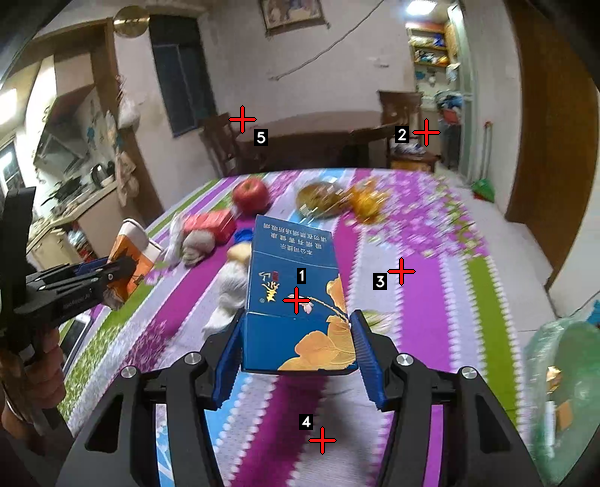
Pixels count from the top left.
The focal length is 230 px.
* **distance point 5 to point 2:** 239.1 cm
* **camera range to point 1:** 11.9 cm
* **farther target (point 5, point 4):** point 5
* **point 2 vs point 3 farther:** point 2
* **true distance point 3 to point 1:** 20.3 cm
